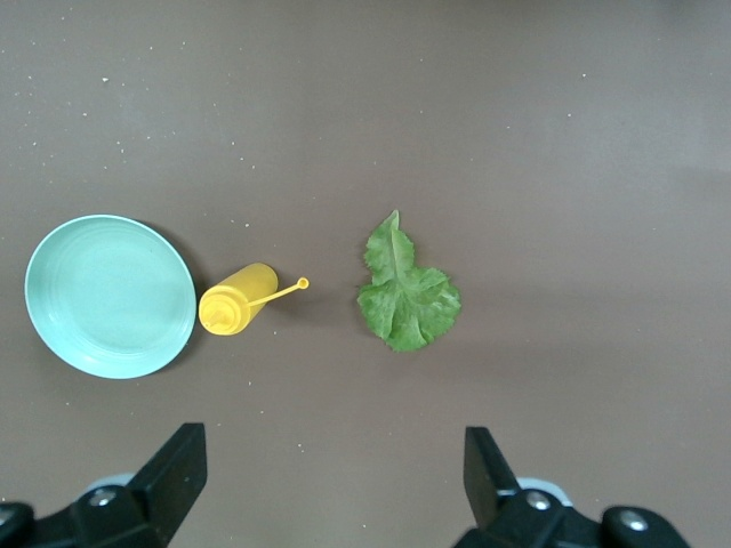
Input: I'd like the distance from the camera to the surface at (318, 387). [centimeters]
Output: 57 centimeters
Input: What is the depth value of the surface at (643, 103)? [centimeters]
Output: 51 centimeters
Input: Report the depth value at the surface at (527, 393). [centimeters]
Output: 57 centimeters
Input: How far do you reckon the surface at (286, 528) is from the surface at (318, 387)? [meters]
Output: 0.21 meters
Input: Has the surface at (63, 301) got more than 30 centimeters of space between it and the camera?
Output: yes
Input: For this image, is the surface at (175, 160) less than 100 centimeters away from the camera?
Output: yes
